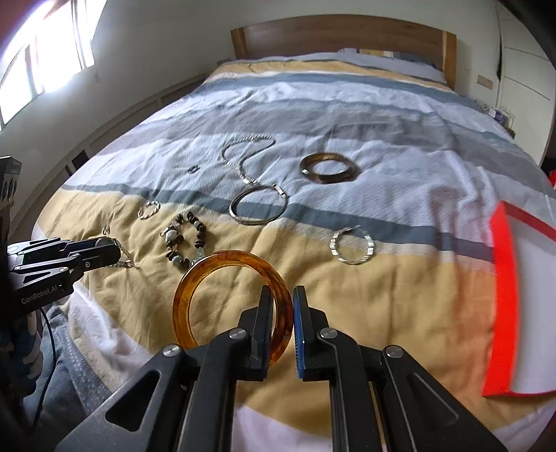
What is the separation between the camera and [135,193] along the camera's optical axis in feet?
1.009

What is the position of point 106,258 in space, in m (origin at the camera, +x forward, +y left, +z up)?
(0.144, 0.159, -0.019)

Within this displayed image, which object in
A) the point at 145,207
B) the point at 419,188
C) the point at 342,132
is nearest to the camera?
the point at 419,188

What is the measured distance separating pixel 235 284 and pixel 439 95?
3.600 ft

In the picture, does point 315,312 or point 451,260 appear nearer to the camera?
point 315,312

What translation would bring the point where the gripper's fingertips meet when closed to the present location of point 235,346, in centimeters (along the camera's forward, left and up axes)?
(-6.0, 1.9, -0.3)

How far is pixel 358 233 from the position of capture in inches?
7.83

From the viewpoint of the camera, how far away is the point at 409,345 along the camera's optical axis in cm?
12.5

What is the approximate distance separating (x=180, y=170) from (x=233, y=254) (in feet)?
0.907

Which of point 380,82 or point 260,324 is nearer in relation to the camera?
point 260,324

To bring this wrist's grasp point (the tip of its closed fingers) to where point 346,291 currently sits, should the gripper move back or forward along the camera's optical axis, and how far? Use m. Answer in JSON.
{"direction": "forward", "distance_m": 0.036}

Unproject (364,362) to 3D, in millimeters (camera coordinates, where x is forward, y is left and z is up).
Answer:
(65, -30, -46)

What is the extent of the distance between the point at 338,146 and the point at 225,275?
25.8 cm

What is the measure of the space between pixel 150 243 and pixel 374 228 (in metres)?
0.255

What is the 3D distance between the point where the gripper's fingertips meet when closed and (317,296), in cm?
4.7

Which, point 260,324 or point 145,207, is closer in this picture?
point 260,324

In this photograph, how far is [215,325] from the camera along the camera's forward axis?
0.158m

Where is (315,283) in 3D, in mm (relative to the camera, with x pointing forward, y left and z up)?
(175, -27, -38)

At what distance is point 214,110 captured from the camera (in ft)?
1.903

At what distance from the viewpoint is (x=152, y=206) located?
0.279m

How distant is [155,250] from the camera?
0.218m

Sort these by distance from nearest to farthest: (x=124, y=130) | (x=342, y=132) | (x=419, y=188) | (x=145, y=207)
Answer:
1. (x=419, y=188)
2. (x=145, y=207)
3. (x=342, y=132)
4. (x=124, y=130)

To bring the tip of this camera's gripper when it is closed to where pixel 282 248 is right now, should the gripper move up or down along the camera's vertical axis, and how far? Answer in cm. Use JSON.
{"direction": "up", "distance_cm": 2.6}

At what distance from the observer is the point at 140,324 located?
0.156 metres

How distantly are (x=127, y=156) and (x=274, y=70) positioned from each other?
3.587 feet

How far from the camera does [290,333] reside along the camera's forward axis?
109mm

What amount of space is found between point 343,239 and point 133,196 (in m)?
0.334
